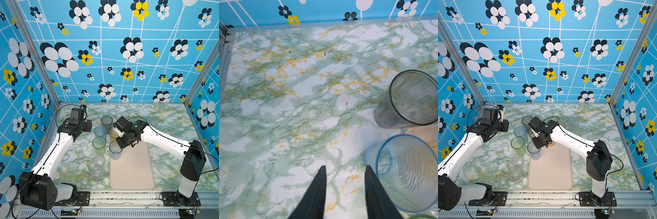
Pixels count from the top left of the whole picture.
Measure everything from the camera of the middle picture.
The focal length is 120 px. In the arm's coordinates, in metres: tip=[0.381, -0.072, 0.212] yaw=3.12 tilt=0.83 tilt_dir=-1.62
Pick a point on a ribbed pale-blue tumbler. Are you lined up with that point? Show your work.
Ribbed pale-blue tumbler: at (409, 176)
Where the gripper would land if lowered straight down: (340, 158)
Offset right in the image ~ 0.116 m
Offset up in the image ~ -0.024 m
Image right, in the arm's axes = (cos(yaw), sin(yaw)) = (cos(3.12), sin(3.12)) = (-1.000, 0.022)
Image up, in the arm's axes = (-sin(yaw), cos(yaw)) = (-0.022, -1.000)
Move = offset right * image right + offset up * image up = 0.116 * (-1.000, 0.022) + (-0.024) * (-0.022, -1.000) = (-0.115, 0.027) m
New position = tip + move = (0.381, -0.072) + (-0.115, 0.027) = (0.266, -0.045) m
Length of the move = sqrt((-0.115)**2 + 0.027**2) = 0.118 m
Lined up (within 0.02 m)? 0.118 >= 0.02, so no
